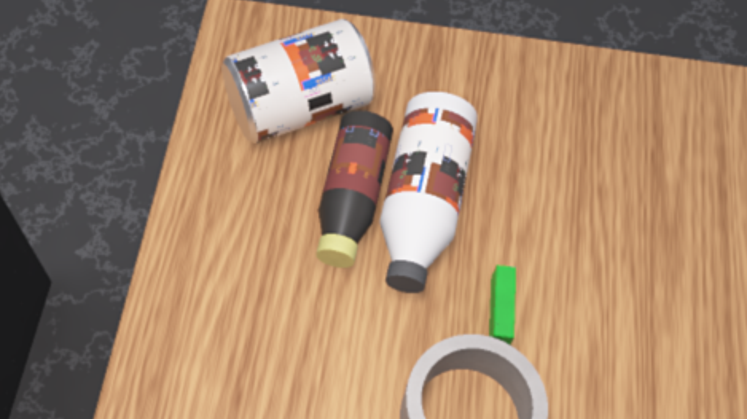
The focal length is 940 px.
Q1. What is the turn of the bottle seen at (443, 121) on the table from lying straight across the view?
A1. 78 degrees.

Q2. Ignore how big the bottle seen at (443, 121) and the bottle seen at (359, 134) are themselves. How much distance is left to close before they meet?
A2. 0.6 centimetres.

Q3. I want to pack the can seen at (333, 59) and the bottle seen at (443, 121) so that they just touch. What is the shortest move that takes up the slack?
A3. 2.8 centimetres.

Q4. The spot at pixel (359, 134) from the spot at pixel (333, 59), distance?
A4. 6.2 centimetres.

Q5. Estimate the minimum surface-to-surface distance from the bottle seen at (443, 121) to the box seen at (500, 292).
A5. 3.8 centimetres.

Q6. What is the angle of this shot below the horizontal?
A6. 62 degrees.

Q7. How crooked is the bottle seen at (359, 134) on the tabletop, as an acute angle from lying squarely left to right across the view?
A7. 79 degrees.

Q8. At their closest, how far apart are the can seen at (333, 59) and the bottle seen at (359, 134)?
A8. 0.5 centimetres.

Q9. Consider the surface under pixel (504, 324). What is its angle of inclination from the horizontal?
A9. 1 degree.

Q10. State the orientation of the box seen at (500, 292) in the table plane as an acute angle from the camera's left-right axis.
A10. 85 degrees.

